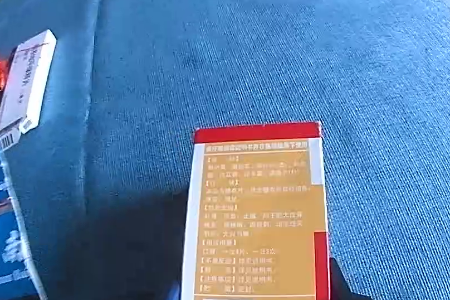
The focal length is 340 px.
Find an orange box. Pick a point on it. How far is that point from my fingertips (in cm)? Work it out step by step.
Where the fingertips would meet: at (252, 267), depth: about 12.9 cm
Orange box: at (254, 262), depth: about 10.3 cm
Forward = object depth - fingertip depth = 10.3 - 12.9 = -2.6 cm
Right of the fingertips: about 0.0 cm
Down from the fingertips: about -0.9 cm
Distance = sqrt(forward^2 + right^2 + down^2) = sqrt((-2.6)^2 + 0.0^2 + (-0.9)^2) = 2.8 cm
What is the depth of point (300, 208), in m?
0.110
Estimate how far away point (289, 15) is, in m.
0.218
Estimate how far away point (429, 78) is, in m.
0.179
